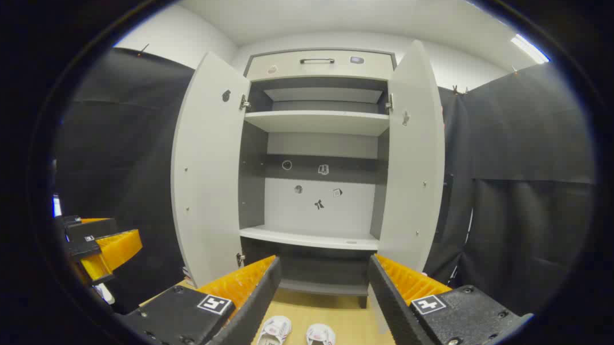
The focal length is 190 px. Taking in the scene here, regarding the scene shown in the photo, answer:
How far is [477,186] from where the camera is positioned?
30.91 inches

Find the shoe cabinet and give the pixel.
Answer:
[320,121]

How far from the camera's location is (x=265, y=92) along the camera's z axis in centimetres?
71.1

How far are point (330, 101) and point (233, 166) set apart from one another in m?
0.555

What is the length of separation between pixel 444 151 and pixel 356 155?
1.840ft

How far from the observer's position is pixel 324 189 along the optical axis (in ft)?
2.639

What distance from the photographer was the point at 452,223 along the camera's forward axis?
2.845ft

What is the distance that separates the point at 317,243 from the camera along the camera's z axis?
50.7cm

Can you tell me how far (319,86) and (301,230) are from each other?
0.707m

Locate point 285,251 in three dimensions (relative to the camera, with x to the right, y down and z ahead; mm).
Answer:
(-112, 425, 791)

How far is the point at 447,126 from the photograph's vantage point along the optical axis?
0.927 meters

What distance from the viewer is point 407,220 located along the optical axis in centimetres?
32.0

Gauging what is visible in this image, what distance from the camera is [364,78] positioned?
0.527 m

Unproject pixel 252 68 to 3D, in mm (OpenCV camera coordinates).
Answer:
(-217, -456, 572)

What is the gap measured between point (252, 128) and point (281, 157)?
0.223m

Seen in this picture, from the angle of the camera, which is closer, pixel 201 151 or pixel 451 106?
pixel 201 151

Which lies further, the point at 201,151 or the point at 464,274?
the point at 464,274
